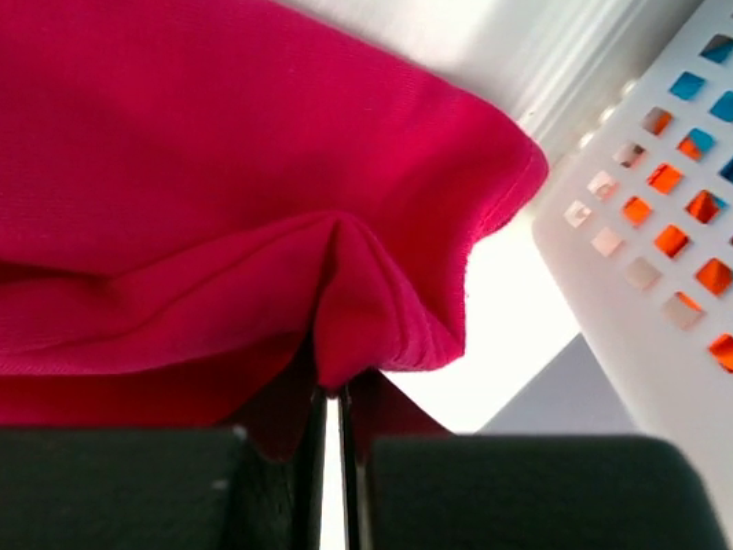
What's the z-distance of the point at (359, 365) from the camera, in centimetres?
Approximately 10.8 cm.
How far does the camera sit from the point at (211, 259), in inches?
Close to 4.7 in.
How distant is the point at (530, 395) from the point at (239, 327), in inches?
That's roughly 10.1 in.
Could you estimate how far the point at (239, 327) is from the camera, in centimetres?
About 12.4 cm.
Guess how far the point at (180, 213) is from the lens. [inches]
The camera is 4.4 in from the point at (180, 213).
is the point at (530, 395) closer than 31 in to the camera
Yes.
